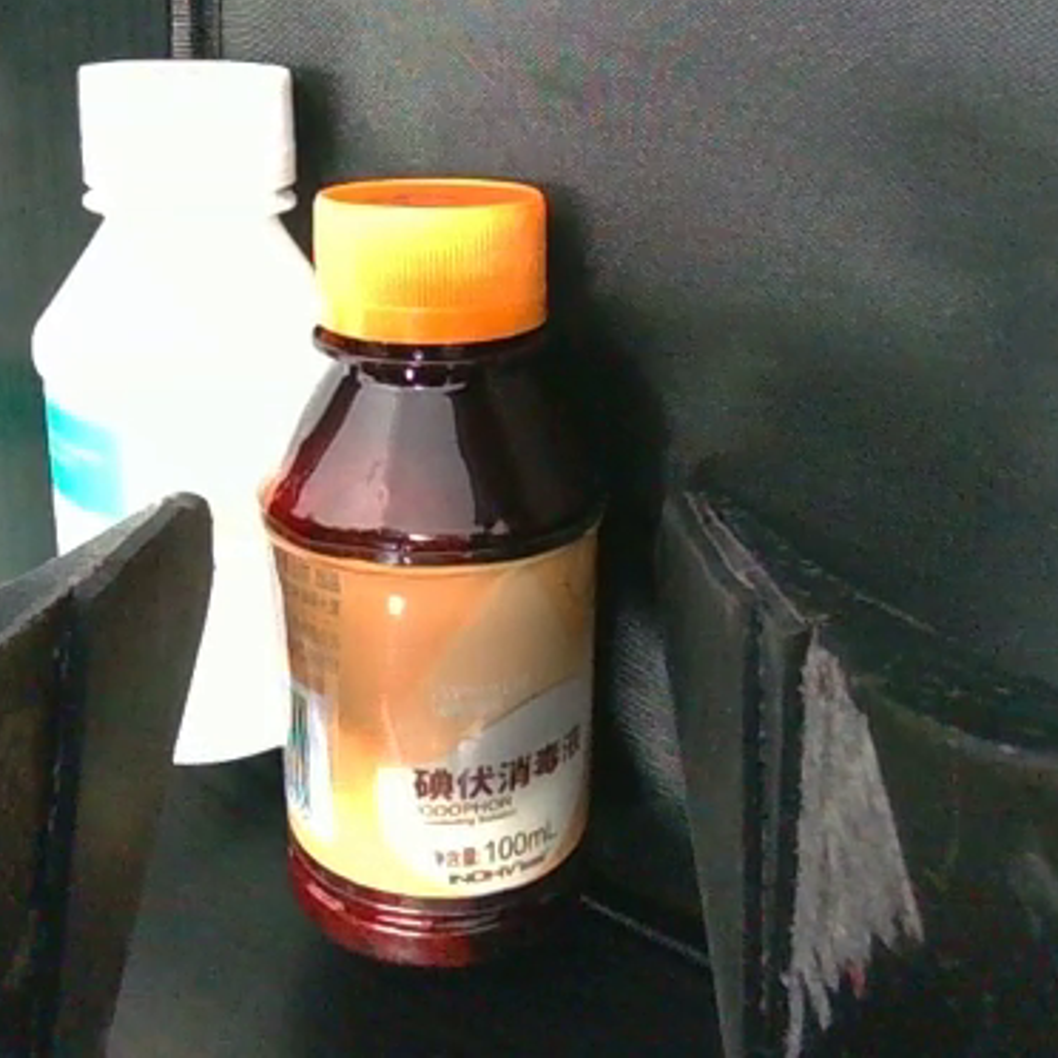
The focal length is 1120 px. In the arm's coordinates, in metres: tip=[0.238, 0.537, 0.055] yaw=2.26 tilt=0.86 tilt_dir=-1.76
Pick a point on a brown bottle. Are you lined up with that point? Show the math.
Brown bottle: at (430, 658)
Spot straight below the gripper: (433, 511)
Gap right in the image ≈ 0.013 m
Gap up in the image ≈ -0.009 m
Image right, in the arm's axes = (cos(yaw), sin(yaw)) = (cos(2.26), sin(2.26)) = (-0.636, 0.772)
Image up, in the arm's axes = (-sin(yaw), cos(yaw)) = (-0.772, -0.636)
Move = gap right × image right + gap up × image up = 0.013 × (-0.636, 0.772) + (-0.009) × (-0.772, -0.636) = (-0.001, 0.016) m
Goal = tip + move = (0.238, 0.537) + (-0.001, 0.016) = (0.237, 0.553) m
Length of the move = √((-0.001)² + 0.016²) = 0.016 m
Lined up (within 0.02 m)? 0.016 < 0.02, so yes
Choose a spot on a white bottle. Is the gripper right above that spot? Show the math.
White bottle: at (166, 376)
Spot straight below the gripper: (433, 511)
Gap right in the image ≈ -0.031 m
Gap up in the image ≈ 0.018 m
Image right, in the arm's axes = (cos(yaw), sin(yaw)) = (cos(2.26), sin(2.26)) = (-0.636, 0.772)
Image up, in the arm's axes = (-sin(yaw), cos(yaw)) = (-0.772, -0.636)
Move = gap right × image right + gap up × image up = -0.031 × (-0.636, 0.772) + 0.018 × (-0.772, -0.636) = (0.006, -0.035) m
Goal = tip + move = (0.238, 0.537) + (0.006, -0.035) = (0.244, 0.502) m
Length of the move = √(0.006² + (-0.035)²) = 0.036 m
Lined up (within 0.02 m)? 0.036 ≥ 0.02, so no
